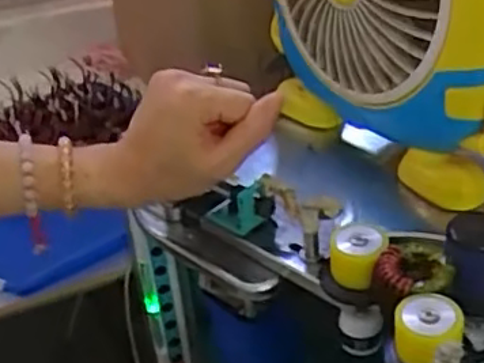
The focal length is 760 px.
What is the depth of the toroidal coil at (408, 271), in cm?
43.3
